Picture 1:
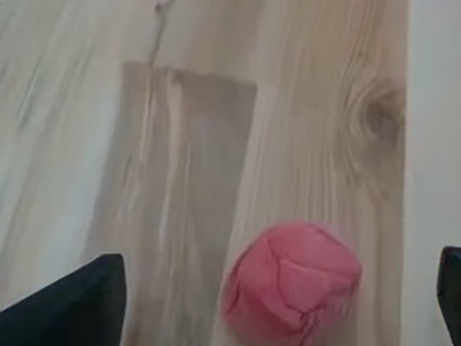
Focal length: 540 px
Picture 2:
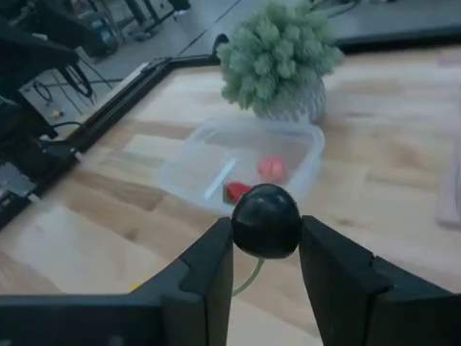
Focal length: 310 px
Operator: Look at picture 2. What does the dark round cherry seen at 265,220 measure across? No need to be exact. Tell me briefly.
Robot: Close to 1 inch.
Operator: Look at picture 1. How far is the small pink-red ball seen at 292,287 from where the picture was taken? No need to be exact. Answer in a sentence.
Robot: Its depth is about 4 inches.
